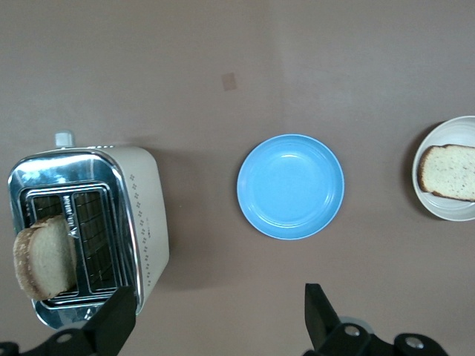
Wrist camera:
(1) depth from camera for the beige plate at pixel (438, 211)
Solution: 54.9 cm.
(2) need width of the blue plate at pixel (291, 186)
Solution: 20.3 cm.
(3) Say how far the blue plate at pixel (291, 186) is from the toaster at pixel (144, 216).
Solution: 27.2 cm.
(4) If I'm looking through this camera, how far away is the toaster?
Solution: 42.5 cm.
